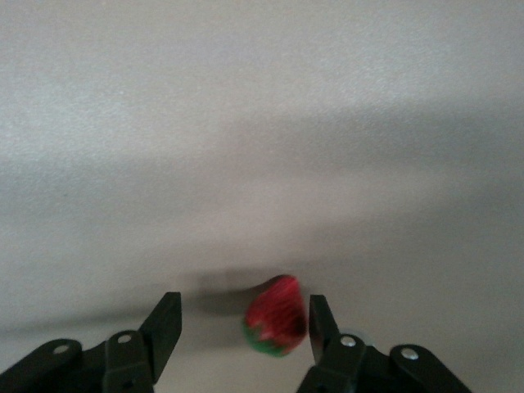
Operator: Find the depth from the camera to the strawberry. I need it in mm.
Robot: Approx. 148 millimetres.
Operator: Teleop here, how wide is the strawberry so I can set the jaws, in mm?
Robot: Approx. 33 millimetres.
